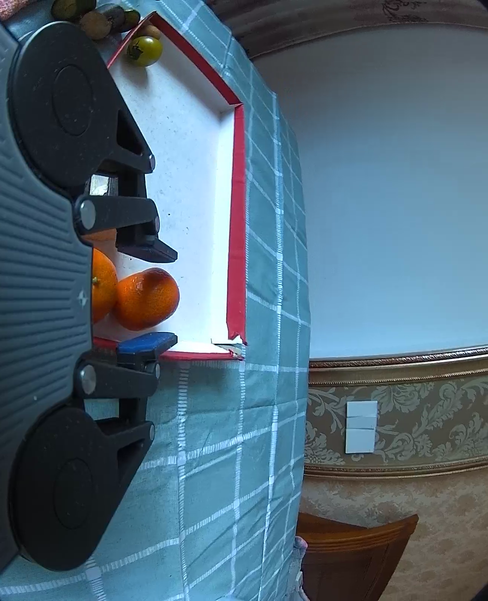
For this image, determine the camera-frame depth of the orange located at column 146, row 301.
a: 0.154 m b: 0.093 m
a: 0.154 m
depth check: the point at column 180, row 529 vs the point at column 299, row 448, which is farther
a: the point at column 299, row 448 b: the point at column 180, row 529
a: the point at column 299, row 448
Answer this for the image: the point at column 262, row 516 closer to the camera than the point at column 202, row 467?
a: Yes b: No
b: No
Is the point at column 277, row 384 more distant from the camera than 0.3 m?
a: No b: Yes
b: Yes
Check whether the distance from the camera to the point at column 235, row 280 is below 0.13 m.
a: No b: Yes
a: No
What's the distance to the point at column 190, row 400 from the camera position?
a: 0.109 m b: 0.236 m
b: 0.236 m
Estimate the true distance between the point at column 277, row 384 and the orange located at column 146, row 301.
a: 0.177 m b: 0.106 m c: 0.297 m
c: 0.297 m
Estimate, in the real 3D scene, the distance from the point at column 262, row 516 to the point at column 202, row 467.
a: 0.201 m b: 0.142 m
a: 0.201 m
